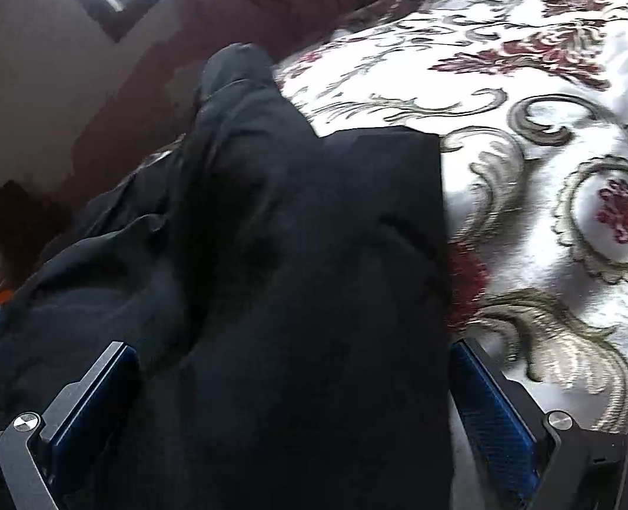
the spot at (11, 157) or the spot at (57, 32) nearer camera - The spot at (57, 32)
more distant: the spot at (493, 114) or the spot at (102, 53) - The spot at (102, 53)
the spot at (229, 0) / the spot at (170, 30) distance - 236 millimetres
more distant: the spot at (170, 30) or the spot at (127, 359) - The spot at (170, 30)
